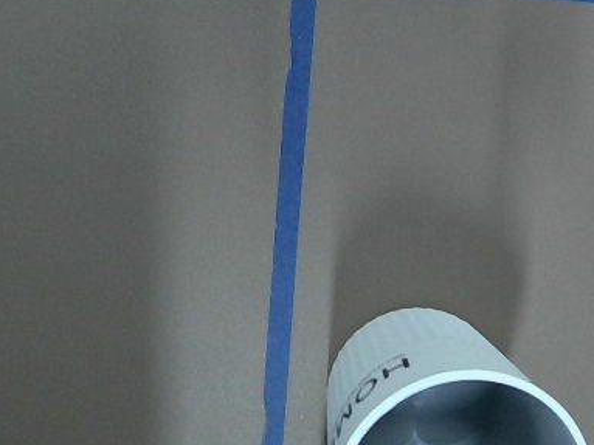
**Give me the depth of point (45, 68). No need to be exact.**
30 centimetres.

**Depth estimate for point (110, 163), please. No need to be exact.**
30 centimetres.

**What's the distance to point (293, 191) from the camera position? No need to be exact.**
30 centimetres.

